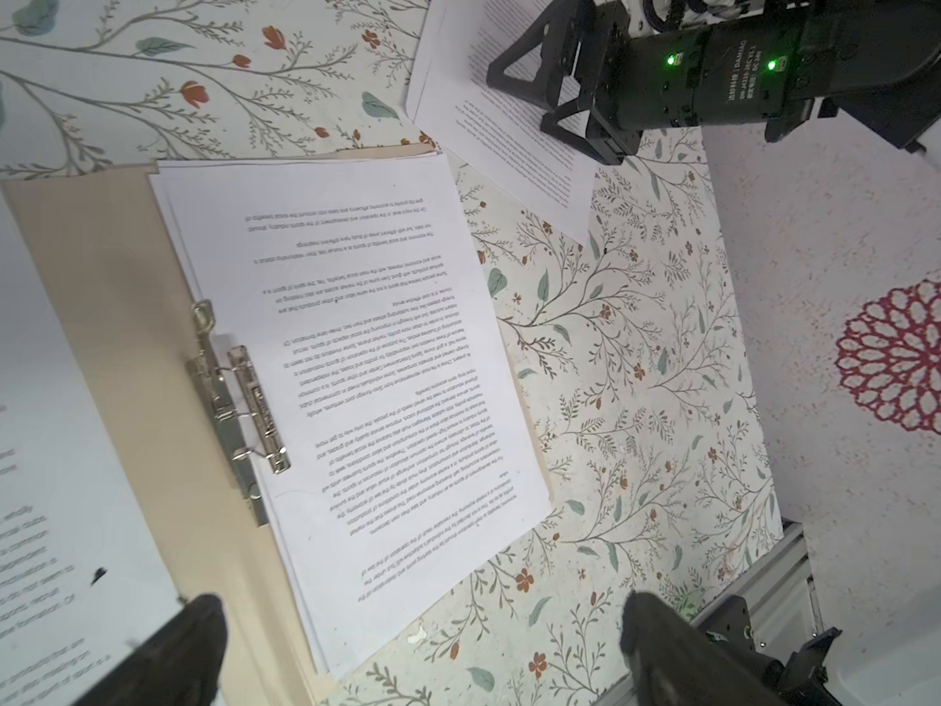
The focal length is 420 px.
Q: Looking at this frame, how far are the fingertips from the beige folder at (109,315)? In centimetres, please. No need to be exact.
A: 23 centimetres
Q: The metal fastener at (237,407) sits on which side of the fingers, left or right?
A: left
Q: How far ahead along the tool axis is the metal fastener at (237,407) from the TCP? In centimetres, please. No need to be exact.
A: 15 centimetres
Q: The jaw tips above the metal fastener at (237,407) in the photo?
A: no
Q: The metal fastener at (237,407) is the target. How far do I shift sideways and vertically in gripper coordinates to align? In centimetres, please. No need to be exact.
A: left: 11 centimetres, down: 4 centimetres
